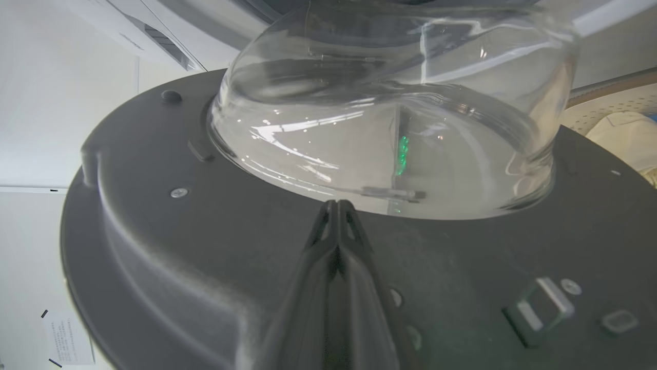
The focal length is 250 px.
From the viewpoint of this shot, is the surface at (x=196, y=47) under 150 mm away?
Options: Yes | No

No

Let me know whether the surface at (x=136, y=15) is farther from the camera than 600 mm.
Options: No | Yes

No

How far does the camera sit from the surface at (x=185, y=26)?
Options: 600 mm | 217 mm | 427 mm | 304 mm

304 mm

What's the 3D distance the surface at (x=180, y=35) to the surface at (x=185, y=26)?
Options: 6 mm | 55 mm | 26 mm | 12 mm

26 mm

